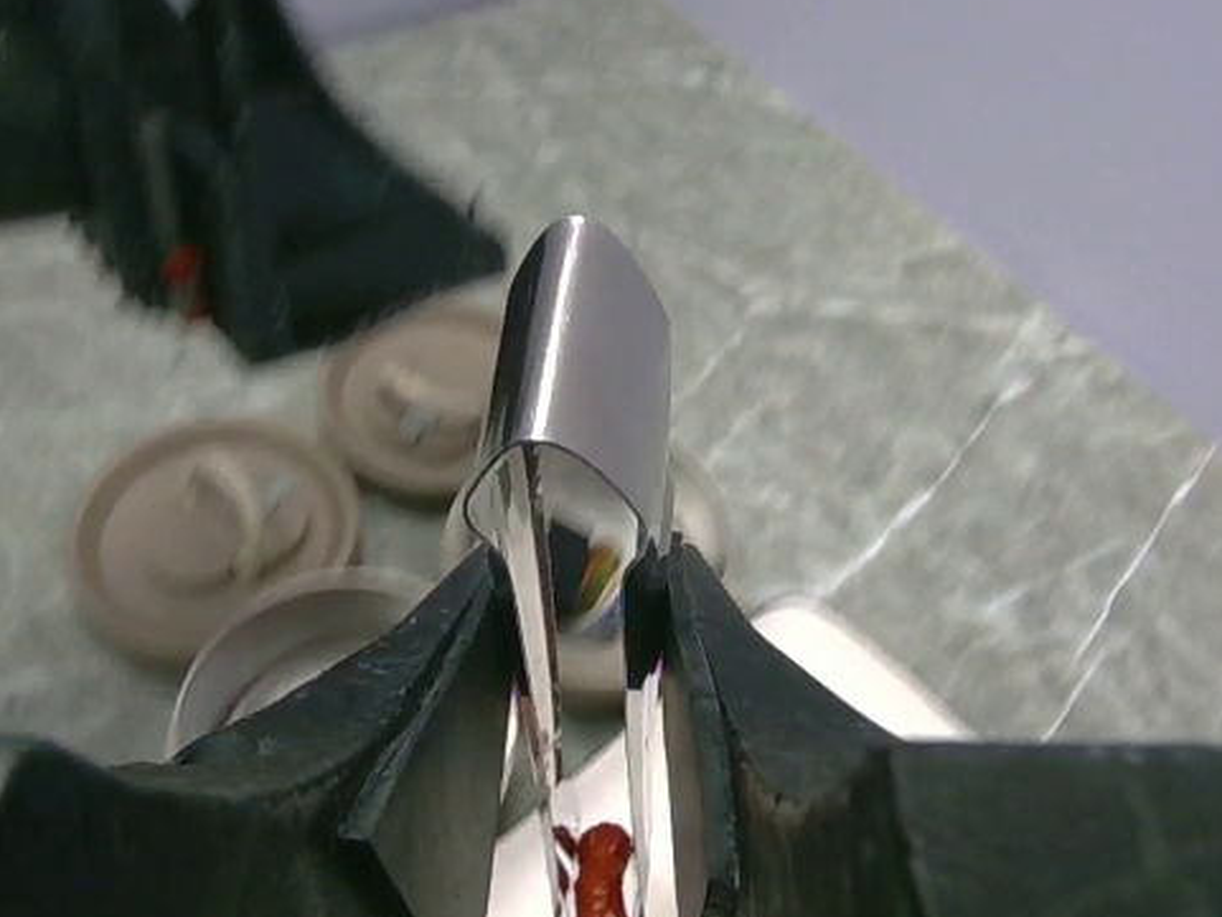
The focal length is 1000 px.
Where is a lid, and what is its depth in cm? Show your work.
Location: (209, 511)
Endpoints: (79, 605), (323, 453)
Size in the image = sqrt((323 - 79)^2 + (605 - 453)^2) = 287 px
Actual size: about 11.1 cm
Distance = focal length * actual size / size in the image = 1000 * 11.1 / 287 = 38.7 cm
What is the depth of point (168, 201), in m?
0.234
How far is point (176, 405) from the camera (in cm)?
46.4
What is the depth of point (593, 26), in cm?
70.6
